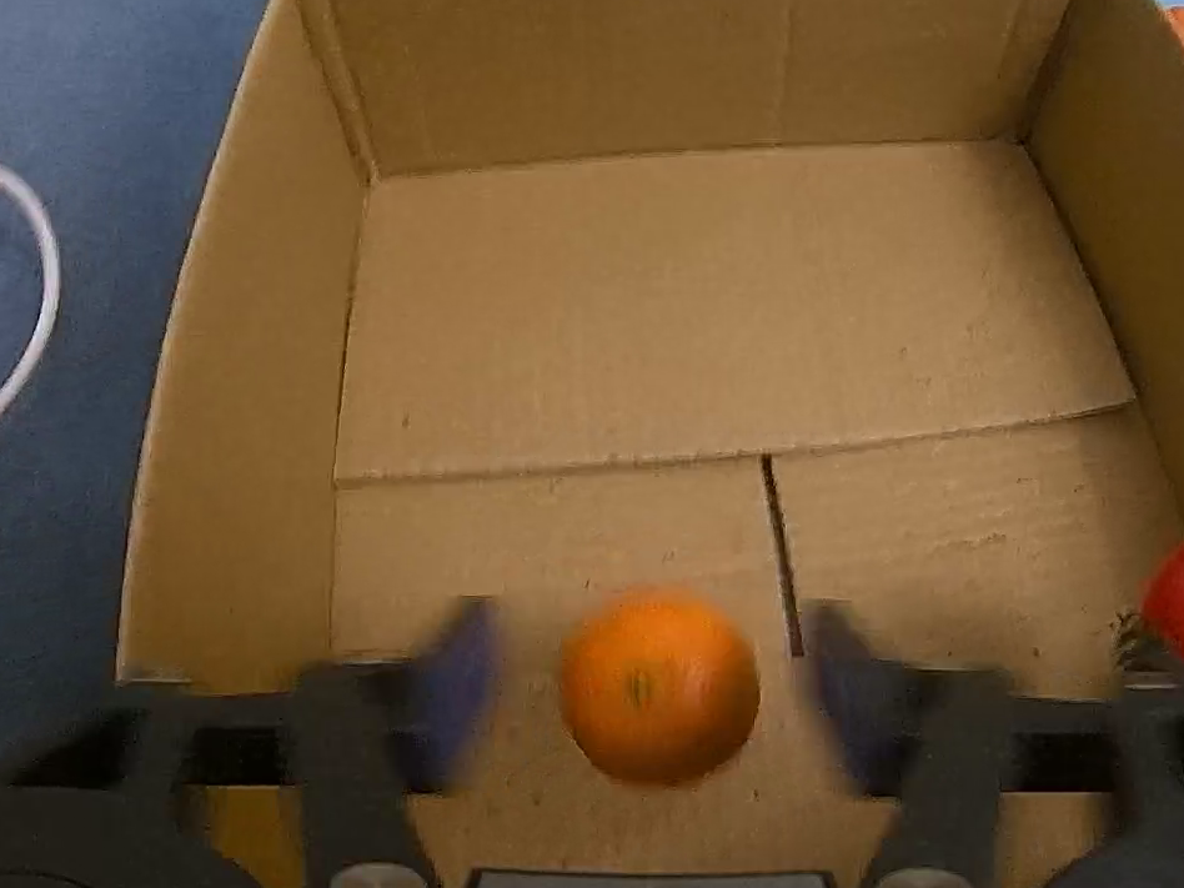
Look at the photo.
Ignore everything else; how wide is the round orange fruit?
A) 1.3cm B) 13.2cm C) 2.9cm D) 6.1cm

C)

The round orange fruit or the open brown cardboard box: which one is nearer the camera?
A) the round orange fruit B) the open brown cardboard box

A)

